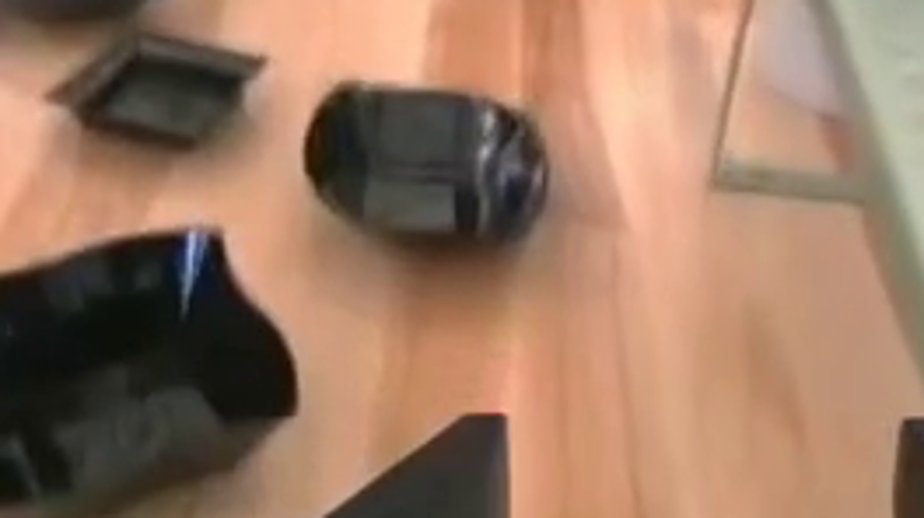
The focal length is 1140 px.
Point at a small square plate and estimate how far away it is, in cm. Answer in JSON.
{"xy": [155, 92], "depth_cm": 45.1}
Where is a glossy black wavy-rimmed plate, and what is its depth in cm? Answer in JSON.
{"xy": [428, 159], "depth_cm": 40.7}
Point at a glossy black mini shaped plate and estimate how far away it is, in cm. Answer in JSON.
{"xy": [99, 372], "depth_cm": 32.2}
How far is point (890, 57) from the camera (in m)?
0.260
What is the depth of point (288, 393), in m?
0.307
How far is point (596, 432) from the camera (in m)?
0.344
